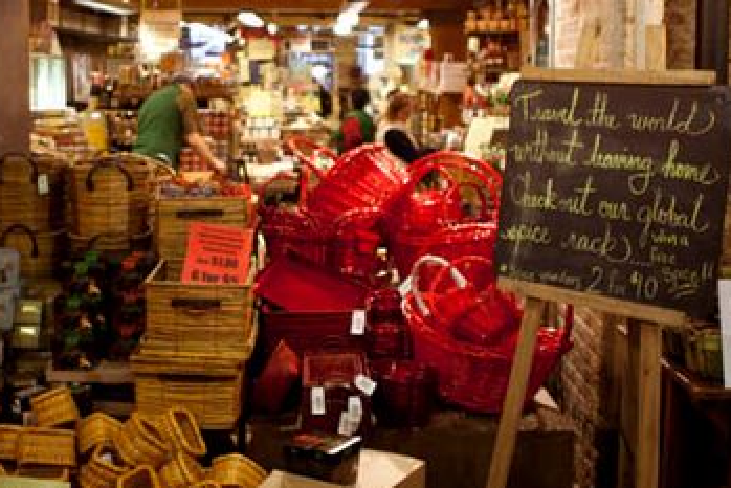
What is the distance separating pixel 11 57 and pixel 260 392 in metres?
2.47

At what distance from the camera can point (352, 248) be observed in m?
4.87

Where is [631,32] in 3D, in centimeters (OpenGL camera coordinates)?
(120, 97, -455)

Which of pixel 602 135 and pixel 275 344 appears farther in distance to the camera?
pixel 275 344

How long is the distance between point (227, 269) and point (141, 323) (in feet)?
2.69

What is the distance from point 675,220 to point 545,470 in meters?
1.23

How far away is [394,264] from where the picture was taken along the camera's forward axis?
515cm

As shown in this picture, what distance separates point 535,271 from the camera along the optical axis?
3.68 meters

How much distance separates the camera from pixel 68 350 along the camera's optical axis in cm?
454

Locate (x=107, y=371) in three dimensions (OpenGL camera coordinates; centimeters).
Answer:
(-119, -58, -451)

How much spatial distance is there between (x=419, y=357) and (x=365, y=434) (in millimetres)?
456

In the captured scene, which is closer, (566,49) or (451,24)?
(566,49)

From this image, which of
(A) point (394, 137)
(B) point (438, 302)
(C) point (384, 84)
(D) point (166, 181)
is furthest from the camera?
(C) point (384, 84)

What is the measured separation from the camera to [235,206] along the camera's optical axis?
15.0 feet

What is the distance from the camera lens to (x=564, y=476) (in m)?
4.11

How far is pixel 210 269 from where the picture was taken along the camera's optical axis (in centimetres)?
418

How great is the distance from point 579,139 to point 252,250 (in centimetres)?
155

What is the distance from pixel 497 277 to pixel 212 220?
1474 millimetres

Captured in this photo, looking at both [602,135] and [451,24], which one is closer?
[602,135]

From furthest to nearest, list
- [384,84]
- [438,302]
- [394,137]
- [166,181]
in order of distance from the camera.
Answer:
[384,84], [394,137], [166,181], [438,302]

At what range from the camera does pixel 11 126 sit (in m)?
5.25

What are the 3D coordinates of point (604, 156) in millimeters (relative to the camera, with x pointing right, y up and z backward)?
(830, 315, -3538)

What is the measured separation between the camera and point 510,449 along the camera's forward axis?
3719mm
